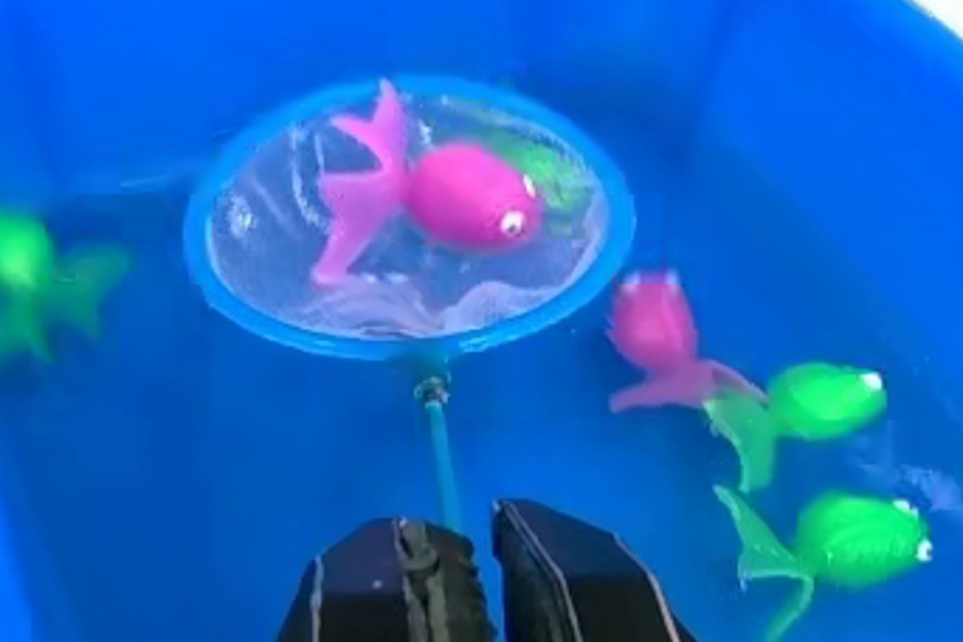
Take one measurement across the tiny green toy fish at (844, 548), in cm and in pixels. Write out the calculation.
Actual size: about 3.5 cm
Edge pixels: (739, 575), (928, 528)
Size in the image = sqrt((928 - 739)^2 + (575 - 528)^2) = 195 px
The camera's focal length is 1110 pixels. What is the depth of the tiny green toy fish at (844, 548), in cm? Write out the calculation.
Depth = focal length * actual size / size in the image = 1110 * 3.5 / 195 = 19.9 cm
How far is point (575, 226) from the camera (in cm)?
18.3
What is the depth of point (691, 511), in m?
0.20
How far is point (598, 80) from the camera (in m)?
0.27
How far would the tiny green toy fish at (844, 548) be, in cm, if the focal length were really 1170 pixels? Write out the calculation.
Depth = focal length * actual size / size in the image = 1170 * 3.5 / 195 = 21.0 cm
